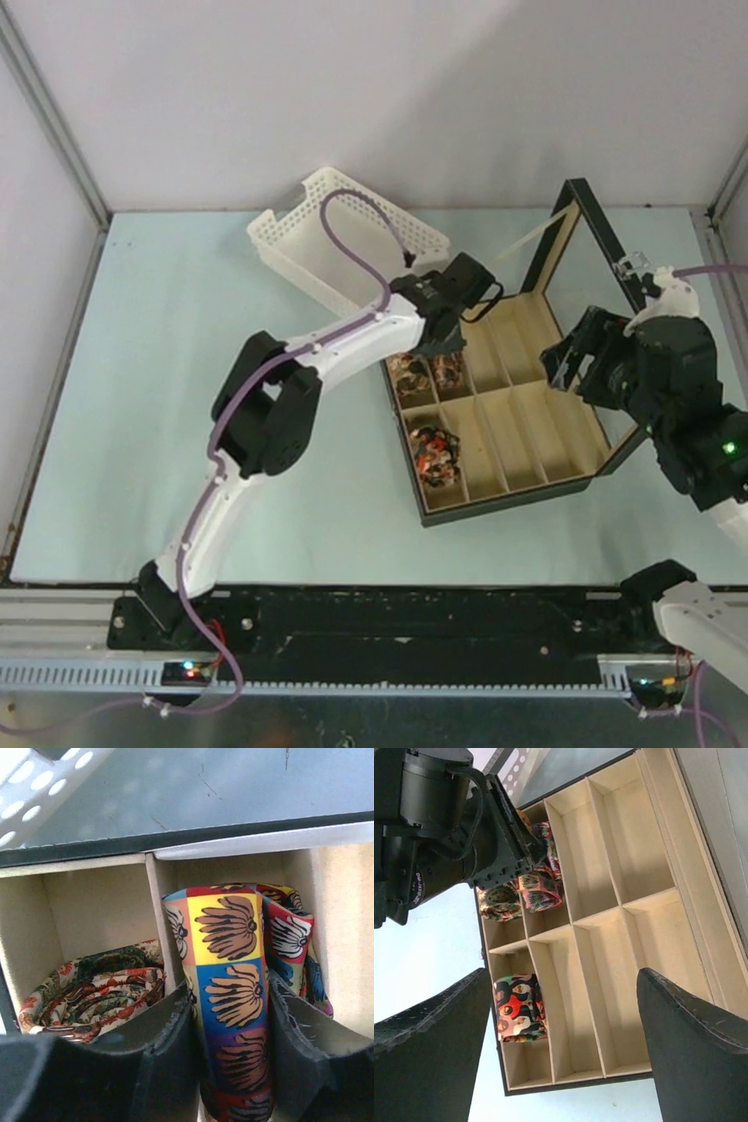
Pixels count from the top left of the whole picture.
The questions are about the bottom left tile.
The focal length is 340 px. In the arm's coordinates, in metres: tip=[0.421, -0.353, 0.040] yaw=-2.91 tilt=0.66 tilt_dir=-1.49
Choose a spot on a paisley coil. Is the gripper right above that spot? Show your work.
Paisley coil: at (93, 993)
Spot straight below the gripper: (229, 975)
Offset right in the picture: about -0.062 m
Offset up in the picture: about -0.009 m
Picture right, in the arm's axes = (cos(yaw), sin(yaw)) = (cos(-2.91), sin(-2.91)) = (-0.973, -0.230)
Picture up, in the arm's axes = (-sin(yaw), cos(yaw)) = (0.230, -0.973)
Move = offset right * picture right + offset up * picture up = -0.062 * (-0.973, -0.230) + (-0.009) * (0.230, -0.973) = (0.058, 0.023) m
New position = tip + move = (0.421, -0.353) + (0.058, 0.023) = (0.479, -0.330) m
Length of the move = sqrt(0.058^2 + 0.023^2) = 0.062 m
Lined up (within 0.02 m)? 0.062 >= 0.02, so no
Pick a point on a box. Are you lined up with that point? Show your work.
Box: at (97, 904)
Spot straight below the gripper: (229, 975)
Offset right in the picture: about -0.063 m
Offset up in the picture: about 0.029 m
Picture right, in the arm's axes = (cos(yaw), sin(yaw)) = (cos(-2.91), sin(-2.91)) = (-0.973, -0.230)
Picture up, in the arm's axes = (-sin(yaw), cos(yaw)) = (0.230, -0.973)
Move = offset right * picture right + offset up * picture up = -0.063 * (-0.973, -0.230) + 0.029 * (0.230, -0.973) = (0.068, -0.014) m
New position = tip + move = (0.421, -0.353) + (0.068, -0.014) = (0.489, -0.367) m
Length of the move = sqrt(0.068^2 + (-0.014)^2) = 0.069 m
Lined up (within 0.02 m)? 0.069 >= 0.02, so no
